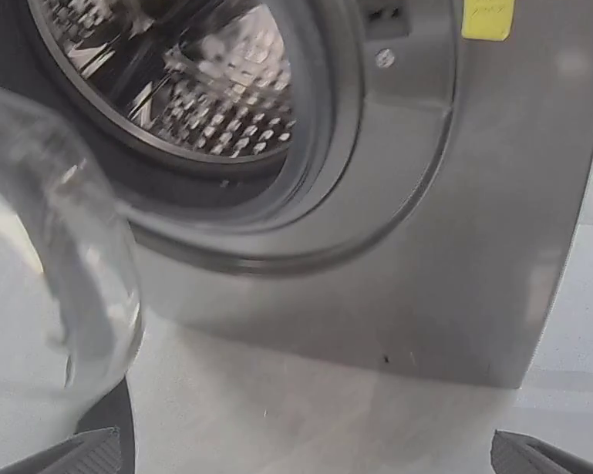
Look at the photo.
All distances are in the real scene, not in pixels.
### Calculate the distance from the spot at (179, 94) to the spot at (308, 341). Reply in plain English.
The estimated distance from the spot at (308, 341) to the spot at (179, 94) is 0.401 meters.

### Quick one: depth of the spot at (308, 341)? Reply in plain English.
In this image, the depth of the spot at (308, 341) is roughly 0.514 meters.

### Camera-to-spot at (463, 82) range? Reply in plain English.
The depth of the spot at (463, 82) is 0.171 meters.

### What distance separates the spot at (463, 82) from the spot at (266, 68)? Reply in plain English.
Measured point to point, the spot at (463, 82) and the spot at (266, 68) are 0.393 meters apart.

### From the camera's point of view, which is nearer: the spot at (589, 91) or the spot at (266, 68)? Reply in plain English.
Between the spot at (589, 91) and the spot at (266, 68), the one that comes first in depth is the spot at (589, 91).

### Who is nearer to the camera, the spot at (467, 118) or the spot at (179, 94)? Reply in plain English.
In the comparison between the spot at (467, 118) and the spot at (179, 94), the closer to the camera is the spot at (467, 118).

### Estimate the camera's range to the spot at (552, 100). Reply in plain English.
The z-distance from the camera to the spot at (552, 100) is 0.160 meters.

